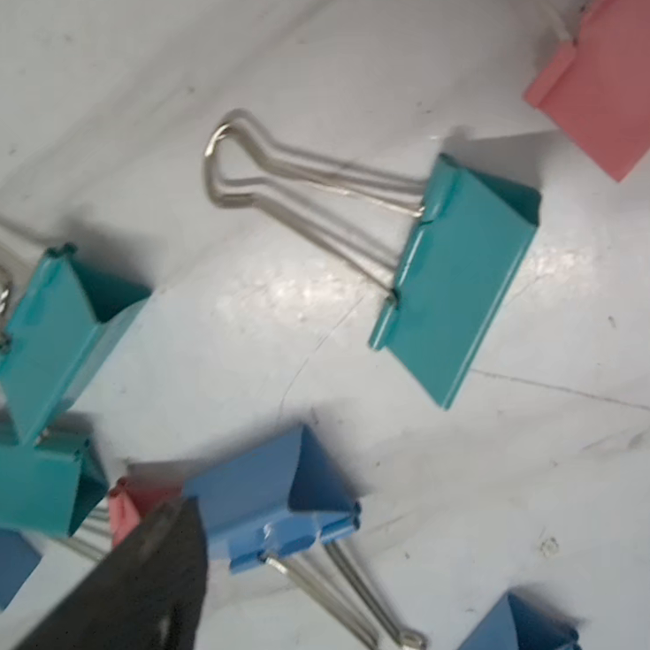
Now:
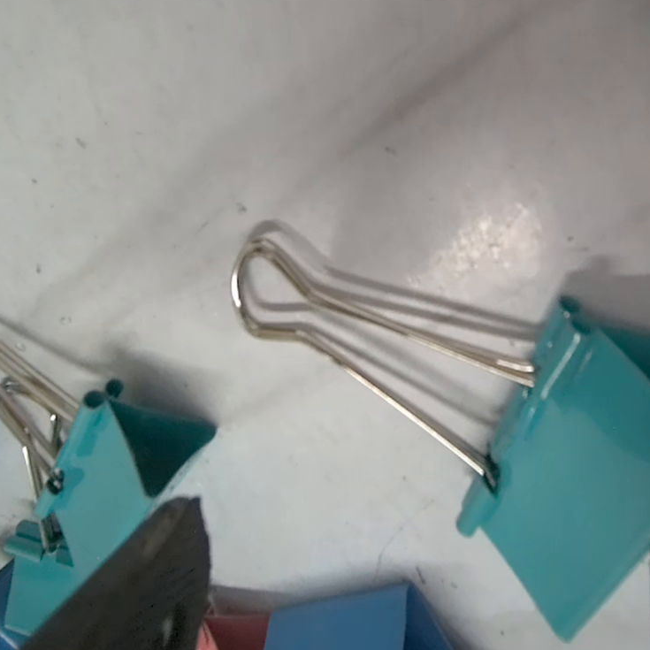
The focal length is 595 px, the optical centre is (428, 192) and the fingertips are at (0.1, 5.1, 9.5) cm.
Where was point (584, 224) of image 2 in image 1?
[430, 94]
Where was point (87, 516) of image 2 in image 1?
[30, 374]
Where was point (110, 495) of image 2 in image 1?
[53, 351]
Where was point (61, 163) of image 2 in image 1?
[47, 56]
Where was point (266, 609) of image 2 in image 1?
[180, 479]
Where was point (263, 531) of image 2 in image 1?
[183, 392]
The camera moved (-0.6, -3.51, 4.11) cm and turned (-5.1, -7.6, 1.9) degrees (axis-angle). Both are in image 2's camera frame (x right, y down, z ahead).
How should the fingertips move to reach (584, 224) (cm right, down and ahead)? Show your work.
Same point in image 1: (430, 94)
Lens distortion: small
With the camera's turn undone = (430, 94) rotated by (5.1, 7.6, -1.9) degrees = (506, 36)
Shift in y = 36 − 224 = -188 px
Pixels from centre = 36 − 192 = -156 px
Depth = (focal length × move down − pixels from centre × move ahead) / shift = (595 × (-3.51) − (-156) × 4.11) / (-188) = (-2088.45 − (-641.16)) / (-188) = -1447.29 / (-188) = 7.7 cm
Right of the camera = (x − centre x) × depth / focal length = (584 − 428) × 7.7 / 595 = 2.0 cm
Down from the camera = (y − centre y) × depth / focal length = (224 − 192) × 7.7 / 595 = 0.4 cm
From the fingertips = (right, down, depth) − fingertips = (2.0, 0.4, 7.7) − (0.1, 5.1, 9.5) = (1.9, -4.7, -1.8) cm
Is that point where the fingertips would close? no
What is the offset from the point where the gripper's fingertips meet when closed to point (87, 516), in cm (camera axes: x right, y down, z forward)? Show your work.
Same point in image 1: (30, 374)
Lens distortion: small
With the camera's turn undone = (30, 374) rotated by (5.1, 7.6, -1.9) degrees = (147, 317)
Shift in y = 317 − 516 = -199 px
Pixels from centre = 317 − 192 = 125 px
Depth = (focal length × move down − pixels from centre × move ahead) / shift = (595 × (-3.51) − 125 × 4.11) / (-199) = (-2088.45 − 513.75) / (-199) = -2602.2 / (-199) = 13.1 cm
Right of the camera ≈ -7.5 cm
Down from the camera ≈ 6.7 cm
From the fingertips = (right, down, depth) − fingertips = (-7.5, 6.7, 13.1) − (0.1, 5.1, 9.5) = (-7.6, 1.6, 3.6) cm
Is that point where the fingertips would close? no
